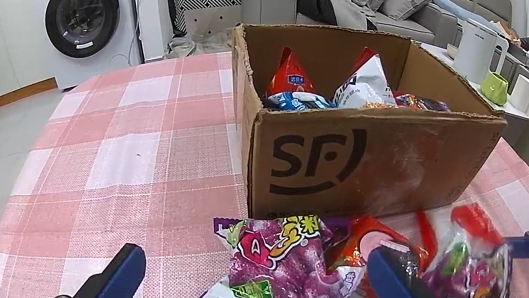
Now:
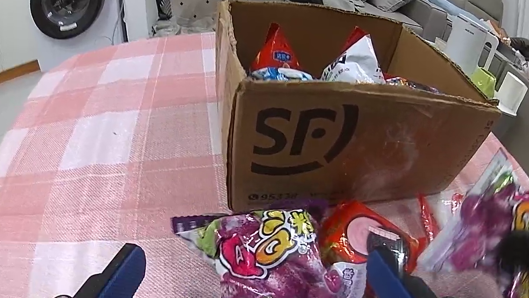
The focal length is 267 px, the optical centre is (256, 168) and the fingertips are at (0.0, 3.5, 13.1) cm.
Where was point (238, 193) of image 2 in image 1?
[258, 212]
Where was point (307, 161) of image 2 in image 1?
[321, 181]
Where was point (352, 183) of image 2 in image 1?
[364, 200]
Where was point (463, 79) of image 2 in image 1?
[470, 92]
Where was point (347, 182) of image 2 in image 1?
[359, 199]
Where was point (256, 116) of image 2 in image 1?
[272, 143]
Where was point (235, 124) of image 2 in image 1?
[254, 151]
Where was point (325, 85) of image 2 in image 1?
[334, 112]
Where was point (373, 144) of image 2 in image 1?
[383, 164]
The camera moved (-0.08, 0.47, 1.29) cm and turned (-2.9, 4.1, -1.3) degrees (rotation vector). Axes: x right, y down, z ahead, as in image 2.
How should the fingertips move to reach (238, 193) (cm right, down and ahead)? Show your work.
Same point in image 1: (258, 212)
Lens distortion: small
Corrected for the turn = (258, 212) rotated by (2.9, -4.1, 1.3) degrees = (238, 198)
Disparity in y = 198 - 193 = 5 px, too small to triangulate
Estimated depth ≈ 16.7 cm
Right of the camera = (x - centre x) × depth / focal length = (238 - 256) × 16.7 / 267 = -1.1 cm
Down from the camera = (y - centre y) × depth / focal length = (193 - 168) × 16.7 / 267 = 1.6 cm
From the fingertips = (right, down, depth) - fingertips = (-1.1, 1.6, 16.7) - (0.0, 3.5, 13.1) = (-1.1, -1.9, 3.6) cm
Would closing now pinch that exact spot? no
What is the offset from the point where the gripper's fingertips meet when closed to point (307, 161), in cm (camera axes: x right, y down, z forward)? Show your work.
Same point in image 1: (321, 181)
Lens distortion: small
Corrected for the turn = (321, 181) rotated by (2.9, -4.1, 1.3) degrees = (301, 169)
Disparity in y = 169 - 161 = 8 px, too small to triangulate
Estimated depth ≈ 14.9 cm
Right of the camera = (x - centre x) × depth / focal length = (307 - 256) × 14.9 / 267 = 2.8 cm
Down from the camera = (y - centre y) × depth / focal length = (161 - 168) × 14.9 / 267 = -0.4 cm
From the fingertips = (right, down, depth) - fingertips = (2.8, -0.4, 14.9) - (0.0, 3.5, 13.1) = (2.8, -3.9, 1.8) cm
Would closing now pinch that exact spot? no
